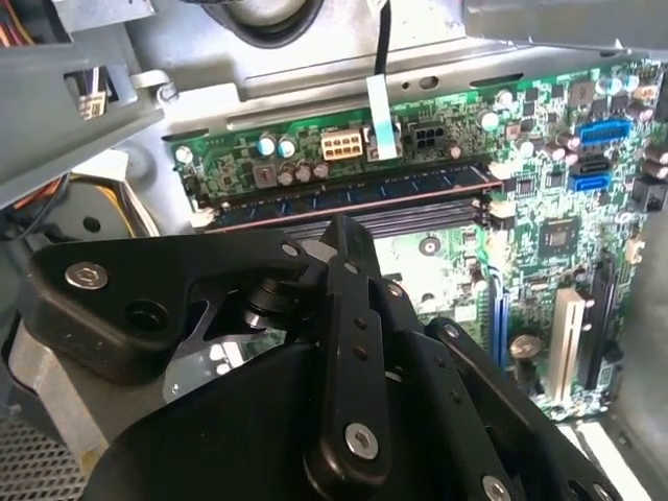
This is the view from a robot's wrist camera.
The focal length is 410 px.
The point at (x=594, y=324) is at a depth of 25.0 cm.
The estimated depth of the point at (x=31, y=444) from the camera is 17.0 cm.
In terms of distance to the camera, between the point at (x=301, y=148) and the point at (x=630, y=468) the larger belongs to the point at (x=630, y=468).
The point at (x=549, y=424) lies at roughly 9.3 cm from the camera.
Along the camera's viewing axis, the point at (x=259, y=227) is 19.2 cm out.
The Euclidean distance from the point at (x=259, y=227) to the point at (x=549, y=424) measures 13.9 cm.
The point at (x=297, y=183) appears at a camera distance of 20.5 cm.
